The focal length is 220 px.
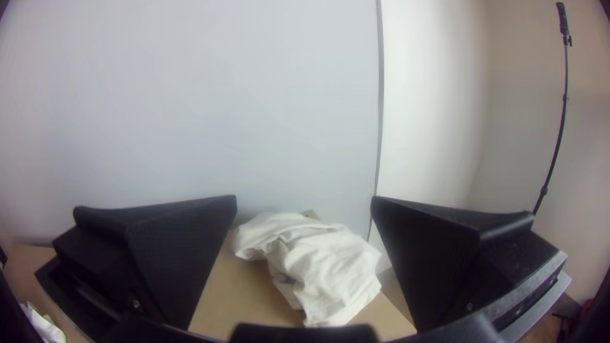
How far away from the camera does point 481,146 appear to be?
1.077 m

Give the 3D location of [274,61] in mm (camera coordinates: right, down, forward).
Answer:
(-73, -202, 492)

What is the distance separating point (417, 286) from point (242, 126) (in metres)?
0.501

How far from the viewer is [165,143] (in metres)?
0.446

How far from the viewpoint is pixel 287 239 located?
1.036 ft

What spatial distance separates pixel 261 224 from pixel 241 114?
0.890ft

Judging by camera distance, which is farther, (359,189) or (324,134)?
(359,189)

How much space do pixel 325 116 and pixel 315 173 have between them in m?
0.170

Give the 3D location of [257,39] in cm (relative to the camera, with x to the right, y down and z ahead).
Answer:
(-11.2, -24.7, 45.9)

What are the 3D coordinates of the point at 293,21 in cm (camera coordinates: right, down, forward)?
(-3.0, -30.5, 47.4)

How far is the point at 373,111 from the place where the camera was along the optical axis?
650 millimetres

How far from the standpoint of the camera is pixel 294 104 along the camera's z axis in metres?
0.546

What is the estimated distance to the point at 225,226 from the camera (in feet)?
0.300

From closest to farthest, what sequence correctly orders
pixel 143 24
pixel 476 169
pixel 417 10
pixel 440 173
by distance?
pixel 143 24
pixel 417 10
pixel 440 173
pixel 476 169

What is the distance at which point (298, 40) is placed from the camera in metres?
0.497

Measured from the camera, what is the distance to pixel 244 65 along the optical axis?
0.468m

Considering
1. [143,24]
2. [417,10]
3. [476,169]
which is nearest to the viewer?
[143,24]

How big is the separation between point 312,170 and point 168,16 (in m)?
0.564

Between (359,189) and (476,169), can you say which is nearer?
(359,189)

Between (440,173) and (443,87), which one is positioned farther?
(440,173)

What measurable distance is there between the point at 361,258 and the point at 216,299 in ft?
0.807

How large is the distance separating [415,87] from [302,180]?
20.06 inches

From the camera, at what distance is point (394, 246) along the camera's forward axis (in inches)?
3.14
